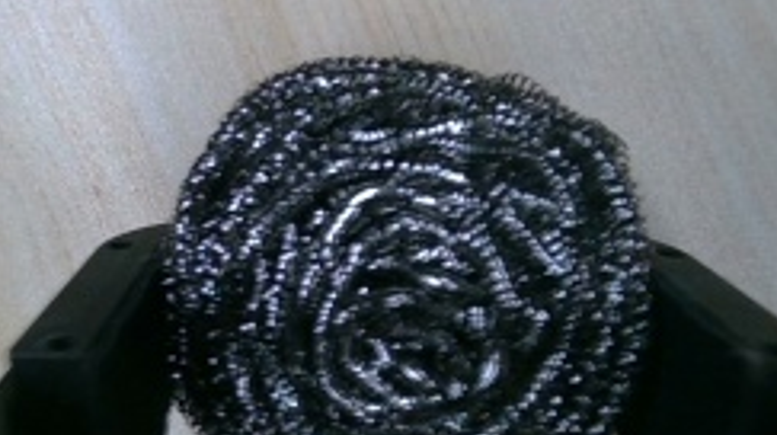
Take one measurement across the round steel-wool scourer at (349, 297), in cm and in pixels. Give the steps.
Physical span ≈ 4.6 cm
Edges: (169, 288), (648, 314)
Span in pixels = √((648 - 169)² + (314 - 288)²) = 480 px
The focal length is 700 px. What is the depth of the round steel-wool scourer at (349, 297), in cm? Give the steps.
Depth = focal length × physical span / span in pixels = 700 × 4.6 / 480 = 6.7 cm
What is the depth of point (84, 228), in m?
0.116
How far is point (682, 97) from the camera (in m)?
0.106
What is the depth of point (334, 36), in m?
0.111
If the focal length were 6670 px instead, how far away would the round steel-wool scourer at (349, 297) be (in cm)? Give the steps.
Depth = focal length × physical span / span in pixels = 6670 × 4.6 / 480 = 63.9 cm
